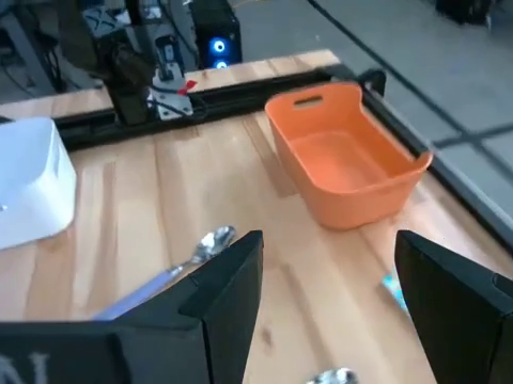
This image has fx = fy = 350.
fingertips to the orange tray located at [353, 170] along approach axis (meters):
0.368
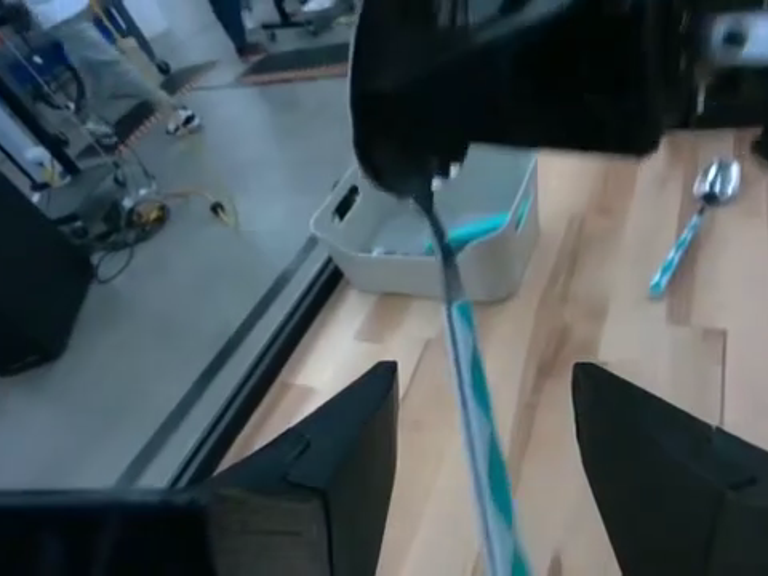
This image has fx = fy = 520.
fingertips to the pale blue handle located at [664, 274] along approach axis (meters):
0.309
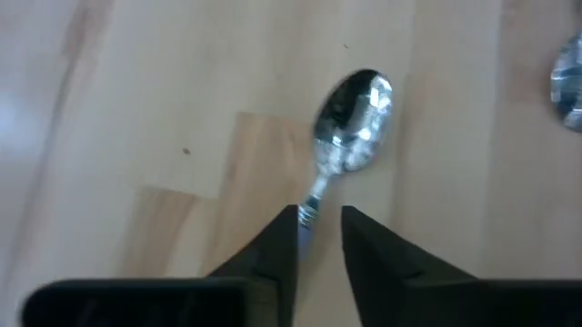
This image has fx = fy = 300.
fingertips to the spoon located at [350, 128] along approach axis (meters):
0.035
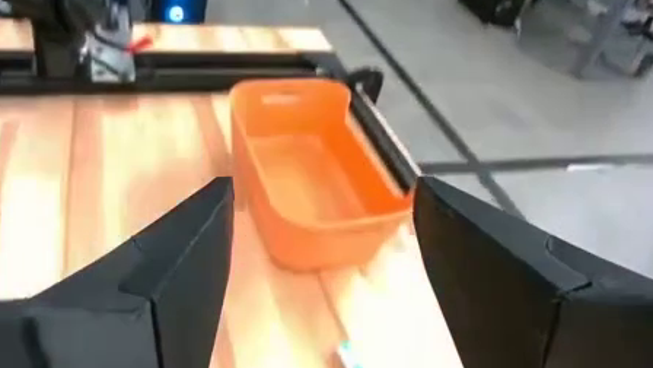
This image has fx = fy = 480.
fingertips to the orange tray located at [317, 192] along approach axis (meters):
0.358
